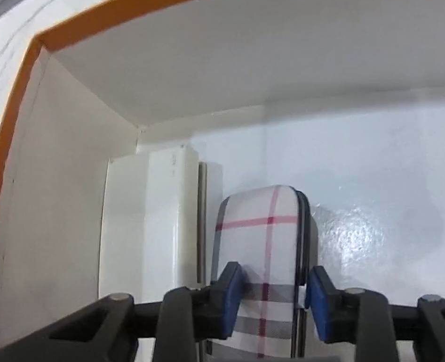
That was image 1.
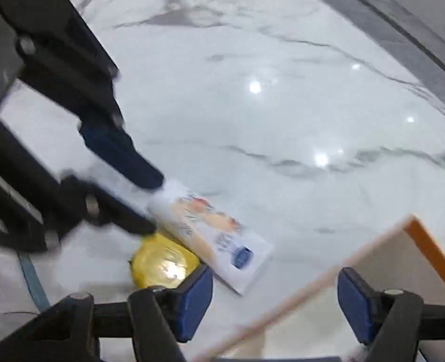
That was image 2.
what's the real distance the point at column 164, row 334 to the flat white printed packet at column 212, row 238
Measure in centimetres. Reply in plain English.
As the crow flies, the point at column 164, row 334 to the flat white printed packet at column 212, row 238 is 22.1 cm.
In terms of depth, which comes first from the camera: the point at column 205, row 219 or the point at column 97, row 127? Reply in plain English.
Measured from the camera, the closer of the point at column 205, row 219 and the point at column 97, row 127 is the point at column 97, row 127.
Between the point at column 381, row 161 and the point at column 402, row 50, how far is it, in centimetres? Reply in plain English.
The point at column 402, row 50 and the point at column 381, row 161 are 118.1 cm apart.
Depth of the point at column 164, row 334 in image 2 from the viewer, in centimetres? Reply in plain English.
The scene depth at the point at column 164, row 334 in image 2 is 7.6 cm.
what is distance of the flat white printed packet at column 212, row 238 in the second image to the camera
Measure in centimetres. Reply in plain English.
The flat white printed packet at column 212, row 238 in the second image is at a depth of 29.7 cm.
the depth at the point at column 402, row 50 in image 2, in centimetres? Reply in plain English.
The image puts the point at column 402, row 50 in image 2 at a depth of 127.8 cm.
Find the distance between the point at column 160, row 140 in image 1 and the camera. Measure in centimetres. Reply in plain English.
Measured from the camera, the point at column 160, row 140 in image 1 is 24.5 cm away.
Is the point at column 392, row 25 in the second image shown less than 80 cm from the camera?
nope
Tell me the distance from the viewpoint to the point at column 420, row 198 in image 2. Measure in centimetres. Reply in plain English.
In camera coordinates, the point at column 420, row 198 in image 2 has a depth of 36.1 cm.
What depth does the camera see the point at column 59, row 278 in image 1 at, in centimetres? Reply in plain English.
Seen from the camera, the point at column 59, row 278 in image 1 lies at a depth of 17.1 cm.
